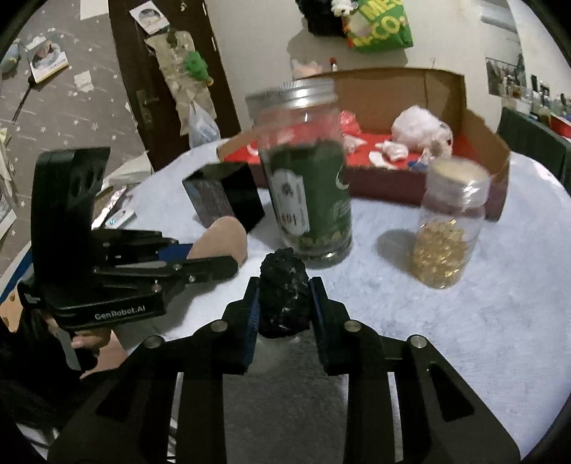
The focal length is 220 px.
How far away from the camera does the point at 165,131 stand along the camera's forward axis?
1.069 meters

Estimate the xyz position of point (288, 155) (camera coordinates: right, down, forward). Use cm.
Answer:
(0.3, -4.0, 11.9)

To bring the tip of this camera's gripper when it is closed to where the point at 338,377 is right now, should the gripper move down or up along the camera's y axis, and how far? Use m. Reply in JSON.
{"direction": "down", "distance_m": 0.043}

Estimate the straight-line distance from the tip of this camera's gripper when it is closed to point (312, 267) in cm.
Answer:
4.0

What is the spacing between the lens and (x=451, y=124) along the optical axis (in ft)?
0.941

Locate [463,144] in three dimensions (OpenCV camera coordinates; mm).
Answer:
(299, -139, 253)

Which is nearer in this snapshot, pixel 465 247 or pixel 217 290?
pixel 465 247

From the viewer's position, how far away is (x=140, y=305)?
0.092 meters

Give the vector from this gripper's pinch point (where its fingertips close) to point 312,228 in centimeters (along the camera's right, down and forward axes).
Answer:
(1.8, -3.6, 1.4)

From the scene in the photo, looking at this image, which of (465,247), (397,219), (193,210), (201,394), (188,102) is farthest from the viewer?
(188,102)

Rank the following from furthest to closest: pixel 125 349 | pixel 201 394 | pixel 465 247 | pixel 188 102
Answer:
pixel 188 102 > pixel 125 349 > pixel 465 247 > pixel 201 394

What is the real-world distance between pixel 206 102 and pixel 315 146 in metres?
1.451

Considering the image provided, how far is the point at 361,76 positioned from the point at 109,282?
0.473 meters

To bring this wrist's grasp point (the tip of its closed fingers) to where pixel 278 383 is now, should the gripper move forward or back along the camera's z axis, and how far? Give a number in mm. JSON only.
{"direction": "back", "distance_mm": 31}

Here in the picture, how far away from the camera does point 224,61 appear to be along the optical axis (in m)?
1.221

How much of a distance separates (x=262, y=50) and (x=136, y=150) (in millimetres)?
991

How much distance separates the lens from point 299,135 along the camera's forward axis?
0.112 meters

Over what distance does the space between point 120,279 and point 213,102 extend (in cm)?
152.3

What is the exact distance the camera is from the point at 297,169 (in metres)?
0.122

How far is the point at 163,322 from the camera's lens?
139mm

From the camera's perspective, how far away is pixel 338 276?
0.152 m

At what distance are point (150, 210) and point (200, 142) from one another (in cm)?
102.3

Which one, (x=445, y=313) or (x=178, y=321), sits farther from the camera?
(x=178, y=321)

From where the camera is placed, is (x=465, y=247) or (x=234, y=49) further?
(x=234, y=49)

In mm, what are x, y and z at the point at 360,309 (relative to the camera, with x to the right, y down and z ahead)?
(48, 51, 126)

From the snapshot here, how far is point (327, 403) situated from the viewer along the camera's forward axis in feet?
0.273

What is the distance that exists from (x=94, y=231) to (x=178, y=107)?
4.168ft
